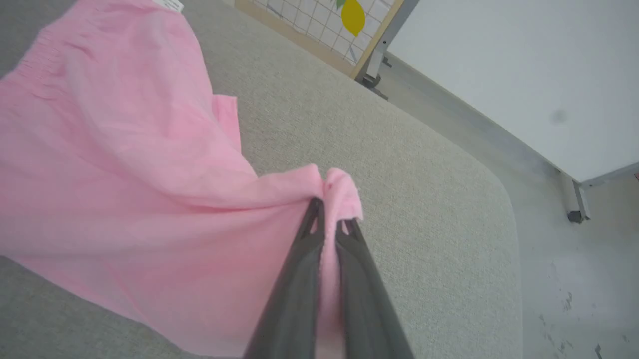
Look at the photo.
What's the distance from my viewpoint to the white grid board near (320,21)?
766 mm

